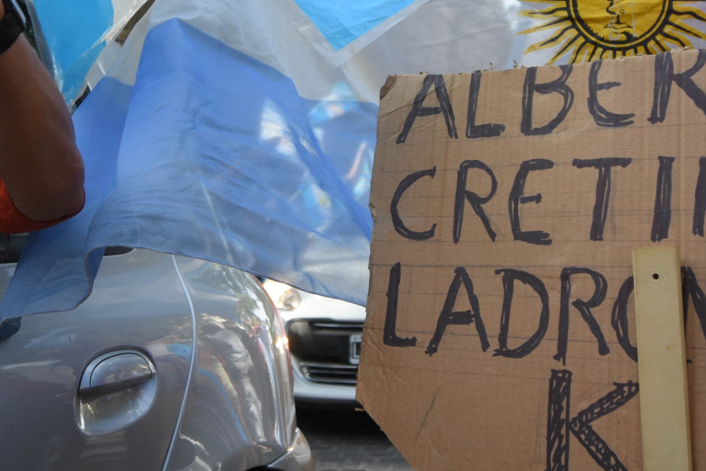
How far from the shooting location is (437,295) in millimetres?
1711

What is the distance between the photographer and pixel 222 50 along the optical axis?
6.38 ft

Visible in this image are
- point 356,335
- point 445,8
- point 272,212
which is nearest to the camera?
point 272,212

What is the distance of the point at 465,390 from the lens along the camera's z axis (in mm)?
1679

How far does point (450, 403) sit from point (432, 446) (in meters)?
0.06

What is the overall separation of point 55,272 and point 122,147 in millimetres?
237

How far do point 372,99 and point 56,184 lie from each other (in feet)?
2.29

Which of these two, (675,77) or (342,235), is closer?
(675,77)

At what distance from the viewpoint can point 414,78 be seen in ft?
5.93

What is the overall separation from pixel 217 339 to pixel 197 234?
63 centimetres

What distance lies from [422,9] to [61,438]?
1.04 m

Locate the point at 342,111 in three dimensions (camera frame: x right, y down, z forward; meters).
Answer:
(-0.02, -0.22, 2.11)

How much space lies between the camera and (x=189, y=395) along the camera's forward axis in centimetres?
217

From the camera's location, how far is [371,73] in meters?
2.20

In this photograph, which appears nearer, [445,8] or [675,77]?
[675,77]

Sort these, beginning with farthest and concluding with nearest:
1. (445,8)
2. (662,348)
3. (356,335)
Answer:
1. (356,335)
2. (445,8)
3. (662,348)

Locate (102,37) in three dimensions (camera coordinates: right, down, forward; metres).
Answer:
(-0.44, -0.35, 2.04)

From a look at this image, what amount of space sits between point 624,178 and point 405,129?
0.34 meters

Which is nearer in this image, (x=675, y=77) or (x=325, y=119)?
(x=675, y=77)

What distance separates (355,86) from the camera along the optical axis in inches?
84.5

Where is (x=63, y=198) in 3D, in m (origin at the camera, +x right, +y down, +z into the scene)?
(-0.41, -0.05, 1.68)

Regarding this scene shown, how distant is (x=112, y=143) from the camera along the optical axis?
1.91m

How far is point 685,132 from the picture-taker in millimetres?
1610
